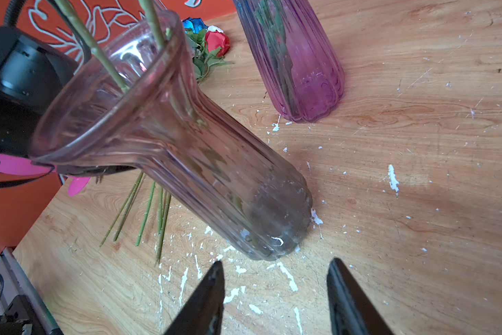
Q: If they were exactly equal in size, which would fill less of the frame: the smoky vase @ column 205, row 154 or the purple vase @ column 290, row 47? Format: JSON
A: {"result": "the purple vase"}
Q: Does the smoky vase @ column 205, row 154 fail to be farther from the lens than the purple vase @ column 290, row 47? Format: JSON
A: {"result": "yes"}
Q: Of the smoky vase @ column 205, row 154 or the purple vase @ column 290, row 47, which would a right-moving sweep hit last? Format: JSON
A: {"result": "the purple vase"}
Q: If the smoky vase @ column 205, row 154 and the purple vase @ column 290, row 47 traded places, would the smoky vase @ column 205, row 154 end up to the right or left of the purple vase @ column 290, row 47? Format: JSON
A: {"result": "right"}
